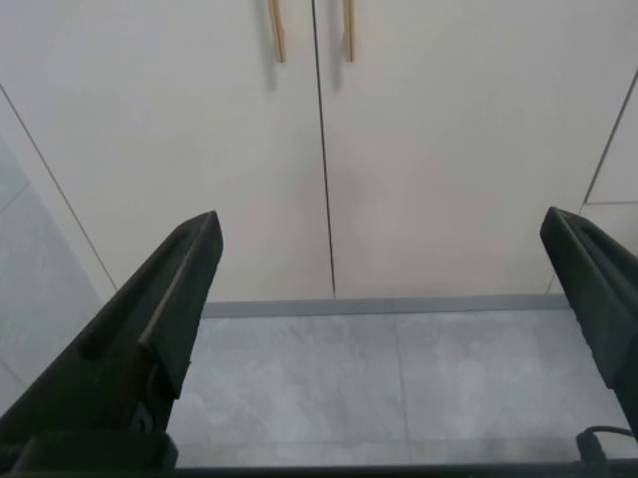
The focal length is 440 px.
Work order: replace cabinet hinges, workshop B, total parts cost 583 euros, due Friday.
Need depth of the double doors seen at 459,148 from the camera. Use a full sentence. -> The double doors seen at 459,148 lie at roughly 64.7 centimeters from the camera.
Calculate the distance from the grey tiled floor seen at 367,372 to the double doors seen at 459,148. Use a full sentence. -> The grey tiled floor seen at 367,372 and the double doors seen at 459,148 are 50.2 centimeters apart.
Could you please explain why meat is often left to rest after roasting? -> Resting lets the juices settle back through the meat, so less is lost when it is carved.
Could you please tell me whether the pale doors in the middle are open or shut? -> The pale doors are shut.
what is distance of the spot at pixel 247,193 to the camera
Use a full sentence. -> The picture puts the spot at pixel 247,193 at a depth of 70.5 centimeters.
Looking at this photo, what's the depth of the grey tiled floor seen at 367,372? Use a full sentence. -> The distance between the lens and the grey tiled floor seen at 367,372 is 90.1 centimeters.
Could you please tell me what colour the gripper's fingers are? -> The gripper's fingers are black.
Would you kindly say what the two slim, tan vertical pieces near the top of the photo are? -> They are the handles of the cabinet doors.
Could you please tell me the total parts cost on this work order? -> 583 euros
